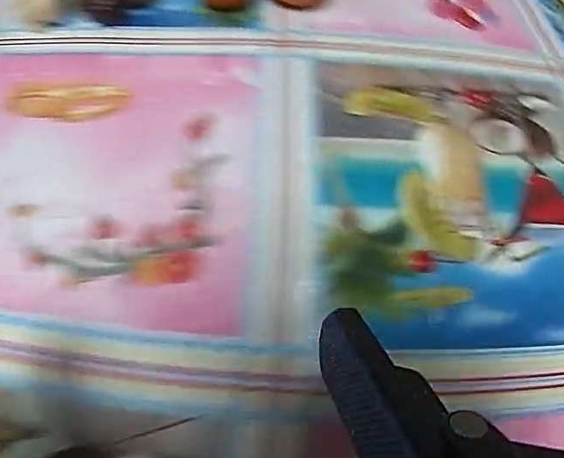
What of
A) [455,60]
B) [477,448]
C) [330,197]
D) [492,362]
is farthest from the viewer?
[455,60]

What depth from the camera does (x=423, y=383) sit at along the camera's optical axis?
0.09 m

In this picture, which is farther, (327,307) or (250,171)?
(250,171)

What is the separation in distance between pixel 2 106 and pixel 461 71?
0.637 feet

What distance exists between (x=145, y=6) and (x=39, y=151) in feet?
0.32

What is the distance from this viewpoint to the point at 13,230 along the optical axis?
6.16 inches

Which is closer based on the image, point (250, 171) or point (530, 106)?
point (250, 171)

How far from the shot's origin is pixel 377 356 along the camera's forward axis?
3.85 inches

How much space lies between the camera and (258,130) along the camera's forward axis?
188 mm

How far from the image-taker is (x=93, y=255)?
15.5 centimetres

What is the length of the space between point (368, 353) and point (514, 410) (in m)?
0.07

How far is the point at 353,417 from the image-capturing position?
0.10 meters

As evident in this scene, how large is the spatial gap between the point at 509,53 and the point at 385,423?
0.20 metres

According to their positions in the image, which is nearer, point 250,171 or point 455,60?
point 250,171

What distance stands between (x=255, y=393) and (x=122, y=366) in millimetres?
37

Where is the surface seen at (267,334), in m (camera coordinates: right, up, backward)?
(-0.003, -0.029, -0.146)

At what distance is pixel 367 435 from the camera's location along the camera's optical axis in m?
0.09

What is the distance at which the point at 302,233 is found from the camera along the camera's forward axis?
16.5 cm

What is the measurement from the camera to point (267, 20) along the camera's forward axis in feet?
0.74

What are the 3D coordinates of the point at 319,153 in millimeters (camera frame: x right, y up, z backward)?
(13, 26, -184)

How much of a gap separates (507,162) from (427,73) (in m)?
0.05

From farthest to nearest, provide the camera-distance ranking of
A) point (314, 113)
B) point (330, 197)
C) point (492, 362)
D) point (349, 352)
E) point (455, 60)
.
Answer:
point (455, 60), point (314, 113), point (330, 197), point (492, 362), point (349, 352)

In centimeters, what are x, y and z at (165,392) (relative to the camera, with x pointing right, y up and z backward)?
(-2.9, -4.4, -13.4)
